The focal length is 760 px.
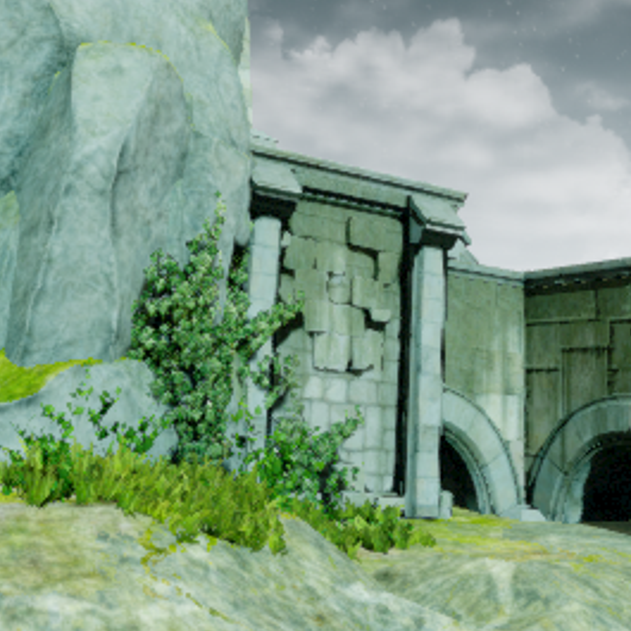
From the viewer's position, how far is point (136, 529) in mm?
6183

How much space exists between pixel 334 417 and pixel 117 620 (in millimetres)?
8644

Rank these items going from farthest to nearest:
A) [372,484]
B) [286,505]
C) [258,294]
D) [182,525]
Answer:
[372,484], [258,294], [286,505], [182,525]

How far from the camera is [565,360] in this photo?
15.4 meters

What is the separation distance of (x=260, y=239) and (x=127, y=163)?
3815mm

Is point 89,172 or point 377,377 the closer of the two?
point 89,172

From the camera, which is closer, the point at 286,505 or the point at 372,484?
the point at 286,505

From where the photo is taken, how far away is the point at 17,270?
30.5 feet

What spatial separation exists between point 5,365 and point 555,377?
10.7 metres

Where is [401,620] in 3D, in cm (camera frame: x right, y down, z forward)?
(72, 259, 704)

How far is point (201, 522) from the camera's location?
7062 millimetres

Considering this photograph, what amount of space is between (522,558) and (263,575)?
575 centimetres

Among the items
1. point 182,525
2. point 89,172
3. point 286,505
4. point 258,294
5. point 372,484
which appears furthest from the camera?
point 372,484

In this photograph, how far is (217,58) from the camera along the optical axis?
1162 centimetres

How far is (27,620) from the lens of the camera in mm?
4852

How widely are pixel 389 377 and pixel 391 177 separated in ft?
12.1

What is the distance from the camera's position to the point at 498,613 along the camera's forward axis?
308 inches

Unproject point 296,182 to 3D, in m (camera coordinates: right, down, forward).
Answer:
(-0.35, -2.32, 12.72)

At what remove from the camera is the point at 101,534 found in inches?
236

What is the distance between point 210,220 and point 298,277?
3.25 metres

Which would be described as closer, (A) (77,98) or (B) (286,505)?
(A) (77,98)

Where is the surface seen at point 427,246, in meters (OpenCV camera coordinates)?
(2.07, -1.38, 14.37)

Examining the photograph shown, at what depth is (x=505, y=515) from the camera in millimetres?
15395
